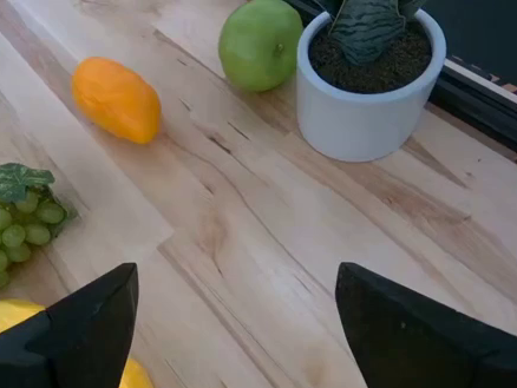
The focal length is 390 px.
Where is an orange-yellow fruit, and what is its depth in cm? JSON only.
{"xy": [117, 99], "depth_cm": 32.1}
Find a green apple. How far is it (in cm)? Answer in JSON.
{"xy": [261, 33], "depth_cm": 30.1}
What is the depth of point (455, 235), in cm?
26.6
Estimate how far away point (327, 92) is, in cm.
24.8
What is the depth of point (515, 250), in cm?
25.3
